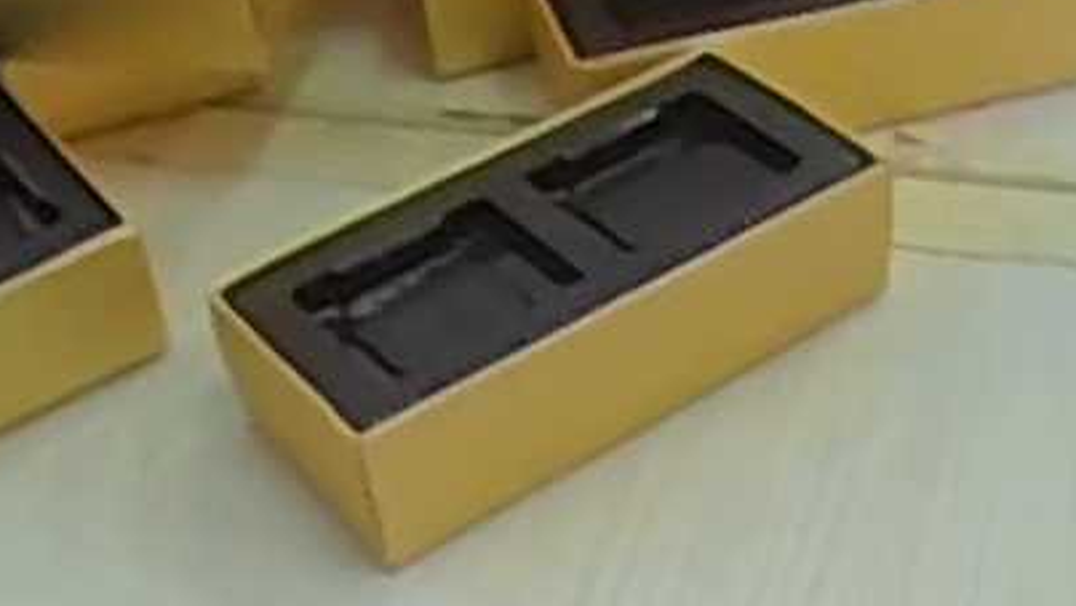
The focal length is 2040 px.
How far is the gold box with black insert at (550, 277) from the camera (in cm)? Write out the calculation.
Edges: (278, 454), (843, 135)
Actual size ≈ 12.0 cm
Size in pixels = sqrt((843 - 278)^2 + (454 - 135)^2) = 649 px
Distance from the camera = focal length * actual size / size in pixels = 2040 * 12.0 / 649 = 37.7 cm
